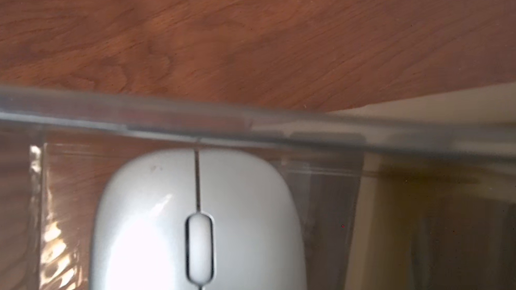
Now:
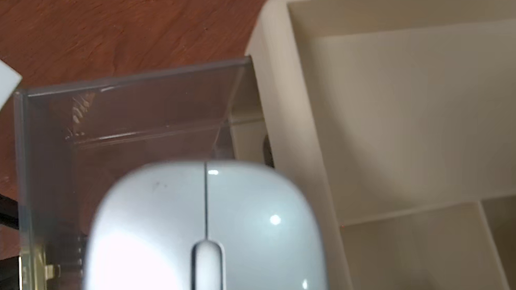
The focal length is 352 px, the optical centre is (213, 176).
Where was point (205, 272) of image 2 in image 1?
moved
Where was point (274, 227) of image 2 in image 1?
moved
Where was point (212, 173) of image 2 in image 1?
moved
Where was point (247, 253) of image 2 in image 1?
moved
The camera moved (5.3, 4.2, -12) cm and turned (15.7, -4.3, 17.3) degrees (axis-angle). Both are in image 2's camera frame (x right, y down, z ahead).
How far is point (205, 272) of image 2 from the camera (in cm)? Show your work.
Match in image 1: it moved, so can't triangulate
Depth by eye: about 7.6 cm
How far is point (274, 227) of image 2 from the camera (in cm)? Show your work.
Match in image 1: it moved, so can't triangulate
Depth by eye: about 8.0 cm
